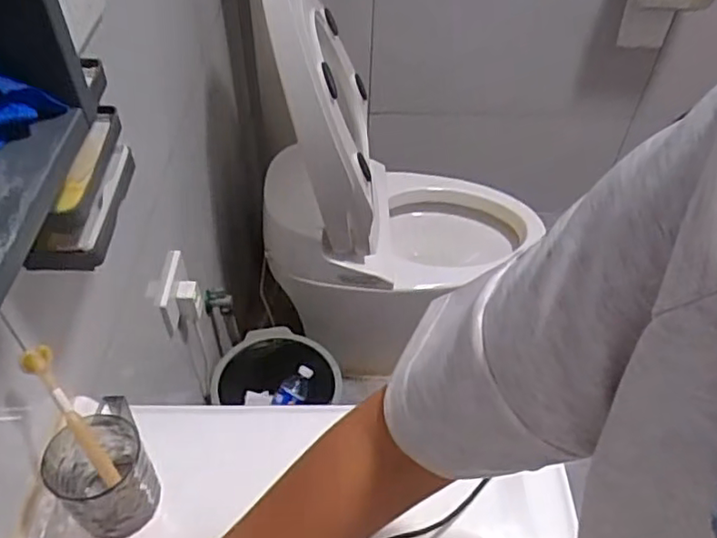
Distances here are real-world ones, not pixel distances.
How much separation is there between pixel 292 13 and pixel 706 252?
1077mm

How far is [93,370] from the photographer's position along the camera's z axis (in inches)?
62.37

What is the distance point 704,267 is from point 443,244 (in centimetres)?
158.1

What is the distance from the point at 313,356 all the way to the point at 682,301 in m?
1.287

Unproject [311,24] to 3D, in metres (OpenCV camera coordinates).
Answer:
(-0.090, -0.472, 1.178)

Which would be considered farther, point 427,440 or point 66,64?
point 66,64

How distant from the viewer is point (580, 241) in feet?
0.797

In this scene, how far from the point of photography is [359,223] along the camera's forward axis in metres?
1.270

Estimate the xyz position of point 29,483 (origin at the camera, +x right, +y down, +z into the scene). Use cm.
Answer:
(-30.8, 20.1, 59.3)

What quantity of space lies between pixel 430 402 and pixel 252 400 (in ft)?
4.029

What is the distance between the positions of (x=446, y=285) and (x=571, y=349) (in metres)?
1.204

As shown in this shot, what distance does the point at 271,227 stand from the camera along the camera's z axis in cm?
138.0

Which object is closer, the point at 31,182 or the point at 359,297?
the point at 31,182

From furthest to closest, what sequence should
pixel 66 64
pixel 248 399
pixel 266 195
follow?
1. pixel 248 399
2. pixel 266 195
3. pixel 66 64

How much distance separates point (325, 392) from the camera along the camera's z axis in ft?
4.807

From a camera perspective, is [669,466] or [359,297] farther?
[359,297]

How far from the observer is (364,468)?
1.148 ft

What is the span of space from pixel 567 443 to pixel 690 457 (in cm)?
6.1

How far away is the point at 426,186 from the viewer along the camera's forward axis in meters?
1.716

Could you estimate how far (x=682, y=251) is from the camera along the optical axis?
0.631 ft

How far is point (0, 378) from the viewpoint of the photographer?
57.2 cm

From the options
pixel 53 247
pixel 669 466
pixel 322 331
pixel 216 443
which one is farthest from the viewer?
pixel 322 331

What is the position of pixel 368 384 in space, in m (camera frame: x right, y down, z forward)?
(0.030, 0.333, 1.773)
